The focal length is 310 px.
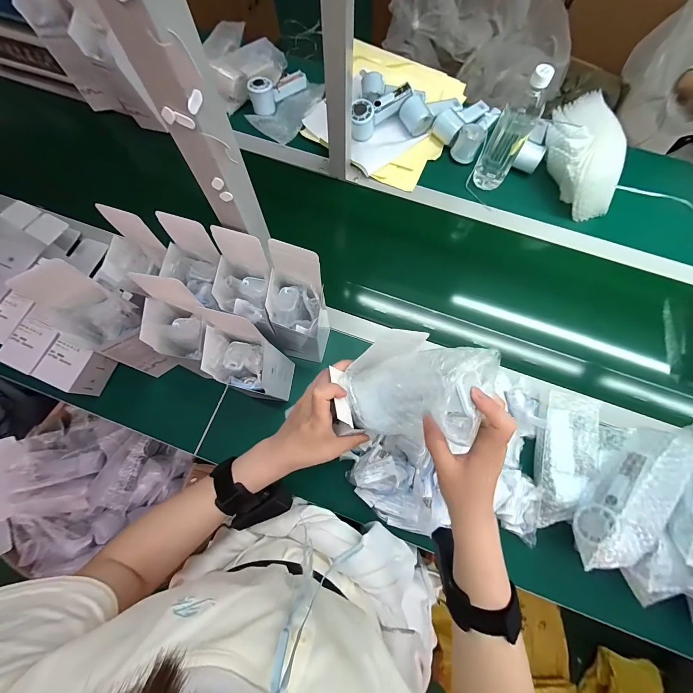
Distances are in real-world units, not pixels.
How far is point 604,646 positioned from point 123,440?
5.359ft

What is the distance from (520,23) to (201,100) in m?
1.558

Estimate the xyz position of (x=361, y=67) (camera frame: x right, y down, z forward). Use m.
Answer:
(0.037, -0.664, 0.744)

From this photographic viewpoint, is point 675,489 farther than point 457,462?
Yes

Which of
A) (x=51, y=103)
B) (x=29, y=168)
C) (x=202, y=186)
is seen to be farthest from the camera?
(x=29, y=168)

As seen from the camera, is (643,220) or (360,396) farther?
(643,220)

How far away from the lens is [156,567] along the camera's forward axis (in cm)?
31.9

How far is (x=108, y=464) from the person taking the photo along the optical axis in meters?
0.850

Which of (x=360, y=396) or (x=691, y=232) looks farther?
(x=691, y=232)

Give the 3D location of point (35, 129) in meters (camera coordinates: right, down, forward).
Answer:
(-0.917, -0.640, 0.922)

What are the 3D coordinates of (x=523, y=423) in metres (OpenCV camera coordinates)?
(0.305, 0.134, 0.539)

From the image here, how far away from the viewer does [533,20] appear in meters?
1.143

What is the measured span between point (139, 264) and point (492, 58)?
1563 millimetres

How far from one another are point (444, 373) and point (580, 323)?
2.613 feet

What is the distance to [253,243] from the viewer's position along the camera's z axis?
387 mm

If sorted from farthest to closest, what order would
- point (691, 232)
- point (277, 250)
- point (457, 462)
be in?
point (691, 232)
point (277, 250)
point (457, 462)

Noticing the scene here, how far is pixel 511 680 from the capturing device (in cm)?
27.4

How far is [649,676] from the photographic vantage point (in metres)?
0.941

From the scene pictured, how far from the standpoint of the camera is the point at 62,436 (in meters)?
0.880

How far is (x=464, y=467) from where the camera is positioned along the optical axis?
0.273 meters

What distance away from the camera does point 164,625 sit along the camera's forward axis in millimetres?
199

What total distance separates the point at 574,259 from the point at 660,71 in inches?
33.14

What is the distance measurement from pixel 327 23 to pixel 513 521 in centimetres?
78.9
